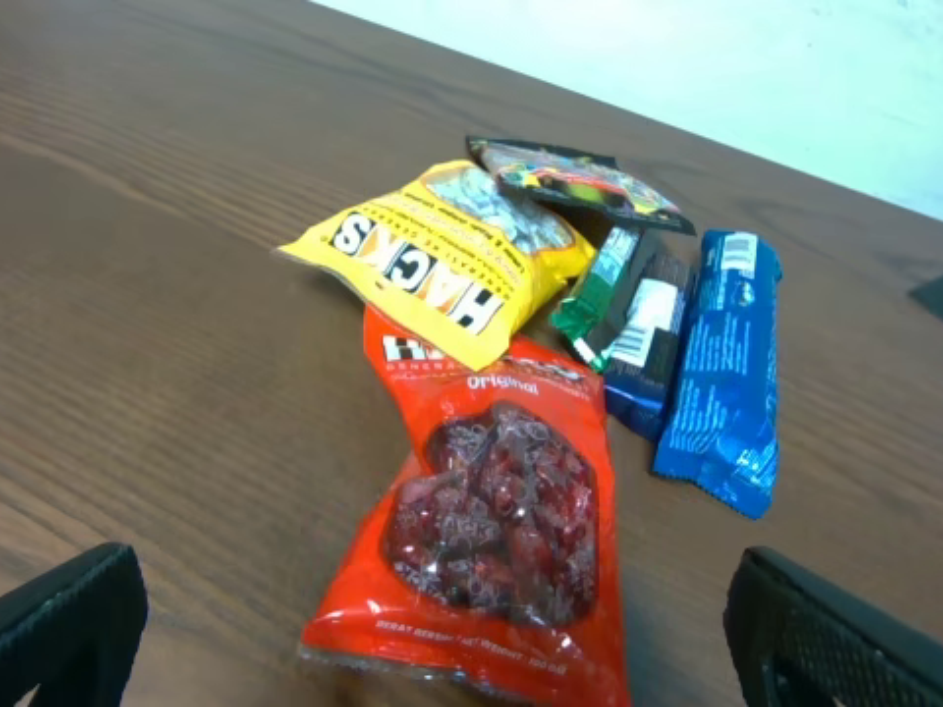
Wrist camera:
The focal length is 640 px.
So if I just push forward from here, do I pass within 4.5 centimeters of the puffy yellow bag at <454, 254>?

yes

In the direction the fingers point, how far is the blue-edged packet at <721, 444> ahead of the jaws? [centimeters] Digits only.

15.8

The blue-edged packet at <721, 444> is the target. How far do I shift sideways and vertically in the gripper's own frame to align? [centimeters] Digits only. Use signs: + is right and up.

[12.6, -8.3]

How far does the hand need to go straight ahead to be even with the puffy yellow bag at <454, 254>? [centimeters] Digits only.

20.9

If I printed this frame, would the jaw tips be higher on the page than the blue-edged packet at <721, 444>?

no

